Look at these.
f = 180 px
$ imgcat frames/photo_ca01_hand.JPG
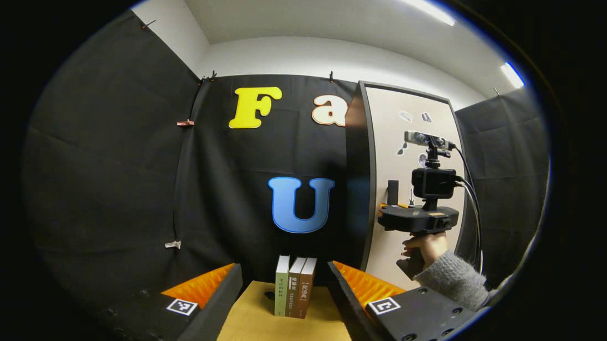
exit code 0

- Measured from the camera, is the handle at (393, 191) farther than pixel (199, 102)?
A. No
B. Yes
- A. No
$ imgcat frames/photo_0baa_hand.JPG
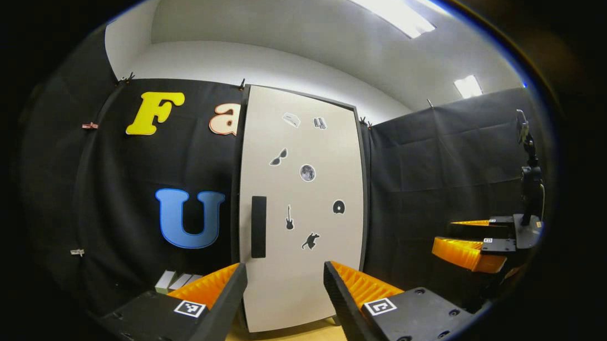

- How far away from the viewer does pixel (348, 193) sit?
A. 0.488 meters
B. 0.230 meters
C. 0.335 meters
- A. 0.488 meters
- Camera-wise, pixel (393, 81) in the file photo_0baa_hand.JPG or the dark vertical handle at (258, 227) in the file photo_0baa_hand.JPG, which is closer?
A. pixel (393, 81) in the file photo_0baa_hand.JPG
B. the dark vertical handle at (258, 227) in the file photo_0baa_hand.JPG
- B. the dark vertical handle at (258, 227) in the file photo_0baa_hand.JPG
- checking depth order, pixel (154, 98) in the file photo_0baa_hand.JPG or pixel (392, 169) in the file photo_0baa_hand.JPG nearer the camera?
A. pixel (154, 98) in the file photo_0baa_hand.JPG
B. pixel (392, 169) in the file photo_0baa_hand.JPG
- A. pixel (154, 98) in the file photo_0baa_hand.JPG
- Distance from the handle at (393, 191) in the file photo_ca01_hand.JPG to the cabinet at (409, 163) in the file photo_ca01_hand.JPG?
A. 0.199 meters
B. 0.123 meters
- B. 0.123 meters
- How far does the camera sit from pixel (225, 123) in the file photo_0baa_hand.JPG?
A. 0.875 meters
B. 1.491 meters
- A. 0.875 meters
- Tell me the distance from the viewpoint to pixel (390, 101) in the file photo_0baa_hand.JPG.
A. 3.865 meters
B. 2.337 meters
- B. 2.337 meters
